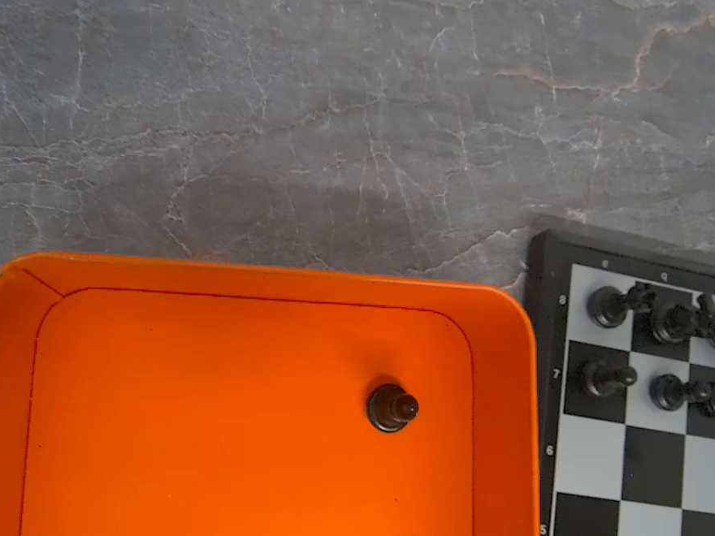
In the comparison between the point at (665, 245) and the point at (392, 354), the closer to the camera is the point at (392, 354).
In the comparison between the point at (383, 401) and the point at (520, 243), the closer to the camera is the point at (383, 401).
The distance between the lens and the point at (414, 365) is 0.241 metres.
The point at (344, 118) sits 0.265 metres from the camera.
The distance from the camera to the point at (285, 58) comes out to 0.265 metres.
